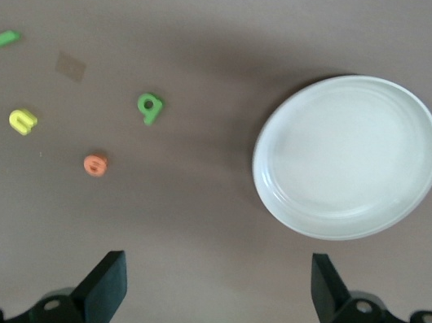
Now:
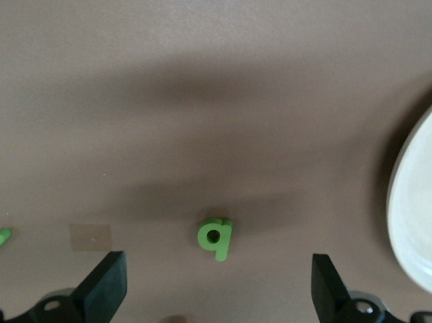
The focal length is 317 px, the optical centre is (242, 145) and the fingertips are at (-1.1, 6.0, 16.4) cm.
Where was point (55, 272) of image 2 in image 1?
[37, 78]
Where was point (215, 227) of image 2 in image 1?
[152, 99]
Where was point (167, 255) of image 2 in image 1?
[114, 103]
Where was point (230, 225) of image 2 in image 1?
[162, 104]
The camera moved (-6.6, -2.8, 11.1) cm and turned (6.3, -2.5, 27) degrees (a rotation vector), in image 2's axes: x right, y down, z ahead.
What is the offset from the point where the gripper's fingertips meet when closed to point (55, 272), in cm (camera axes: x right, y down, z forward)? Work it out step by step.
In image 1: (37, 78)
Lens distortion: small
With the camera's turn undone = (37, 78) rotated by (-6.3, 2.5, -27) degrees = (56, 208)
Parallax in y = 208 - 272 = -64 px
Pixels from centre = 208 - 145 = 63 px
Depth = (focal length * move down - pixels from centre * move ahead) / parallax = (317 * (-2.8) - 63 * 11.1) / (-64) = (-887.6 - 699.3) / (-64) = -1586.9 / (-64) = 24.8 cm
Right of the camera ≈ -14.9 cm
Down from the camera ≈ 10.1 cm
From the fingertips = (right, down, depth) - fingertips = (-14.9, 10.1, 24.8) - (-1.1, 6.0, 16.4) = (-13.8, 4.1, 8.4) cm
Between the fingers? no
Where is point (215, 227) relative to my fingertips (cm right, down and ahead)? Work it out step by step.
In image 1: (152, 99)
Lens distortion: small
With the camera's turn undone = (152, 99) rotated by (-6.3, 2.5, -27) degrees = (164, 175)
Parallax in y = 175 - 227 = -52 px
Pixels from centre = 175 - 145 = 30 px
Depth = (focal length * move down - pixels from centre * move ahead) / parallax = (317 * (-2.8) - 30 * 11.1) / (-52) = (-887.6 - 333) / (-52) = -1220.6 / (-52) = 23.5 cm
Right of the camera = (x - centre x) * depth / focal length = (215 - 242) * 23.5 / 317 = -2.0 cm
Down from the camera = (y - centre y) * depth / focal length = (227 - 145) * 23.5 / 317 = 6.1 cm
From the fingertips = (right, down, depth) - fingertips = (-2.0, 6.1, 23.5) - (-1.1, 6.0, 16.4) = (-0.9, 0.1, 7.1) cm
Between the fingers? no
